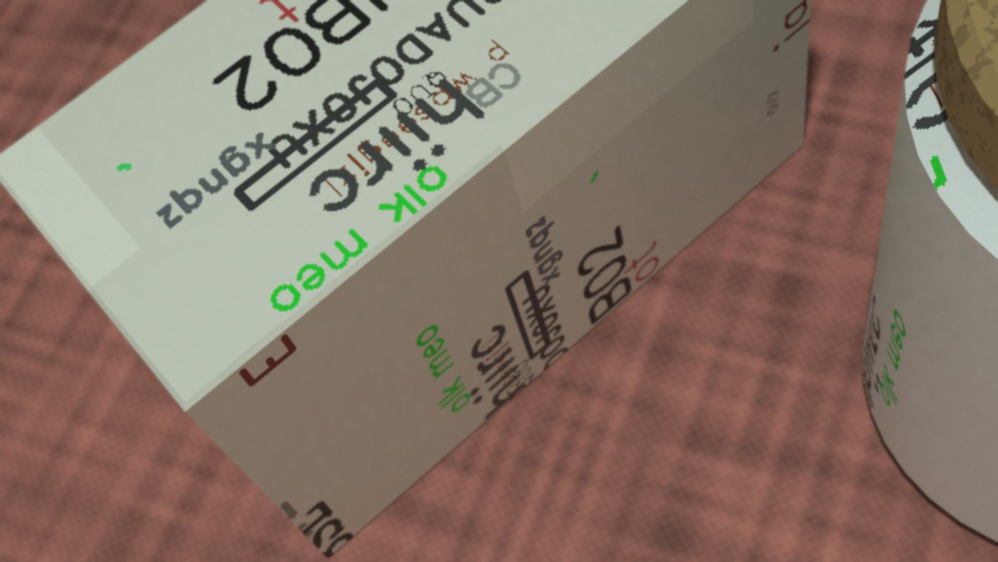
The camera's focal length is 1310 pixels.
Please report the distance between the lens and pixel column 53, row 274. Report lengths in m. 0.285 meters
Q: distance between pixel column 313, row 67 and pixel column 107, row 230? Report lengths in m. 0.041 meters
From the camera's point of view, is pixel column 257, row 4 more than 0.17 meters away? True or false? true
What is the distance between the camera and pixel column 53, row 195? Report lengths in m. 0.203 meters
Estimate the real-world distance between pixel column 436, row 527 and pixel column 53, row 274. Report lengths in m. 0.107 meters
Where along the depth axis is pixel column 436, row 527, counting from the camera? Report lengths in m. 0.242 meters
